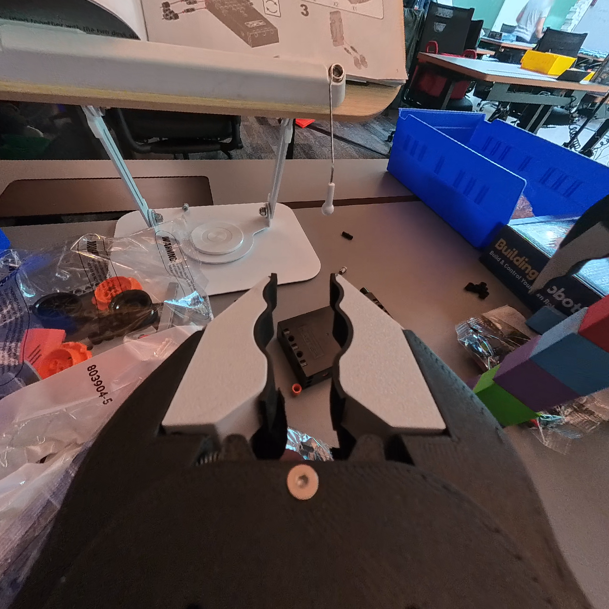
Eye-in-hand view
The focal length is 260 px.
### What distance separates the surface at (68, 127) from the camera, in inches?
Looks like 57.4 inches.

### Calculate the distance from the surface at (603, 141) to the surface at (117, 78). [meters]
Best guess: 4.409 meters.

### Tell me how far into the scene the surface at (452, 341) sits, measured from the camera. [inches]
It's 10.4 inches away.

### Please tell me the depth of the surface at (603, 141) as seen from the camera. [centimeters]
Around 268.0 centimeters.

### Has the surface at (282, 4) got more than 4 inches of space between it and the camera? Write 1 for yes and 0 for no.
1

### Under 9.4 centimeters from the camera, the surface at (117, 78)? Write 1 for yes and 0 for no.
0

